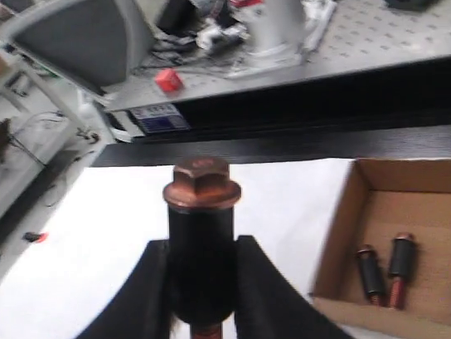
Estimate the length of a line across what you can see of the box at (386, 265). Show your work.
True size ≈ 15.9 cm
Endpoints: (386, 159), (386, 333)
Apparent size = 333 - 159 = 174 px
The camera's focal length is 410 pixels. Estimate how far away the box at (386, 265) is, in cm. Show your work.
Distance from the camera = focal length · true size / apparent size = 410 · 15.9 / 174 = 37.5 cm
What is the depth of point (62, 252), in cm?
65.8
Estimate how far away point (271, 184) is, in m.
0.522
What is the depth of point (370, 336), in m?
0.341
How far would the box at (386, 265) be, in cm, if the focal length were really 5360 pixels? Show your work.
Distance from the camera = focal length · true size / apparent size = 5360 · 15.9 / 174 = 489.8 cm
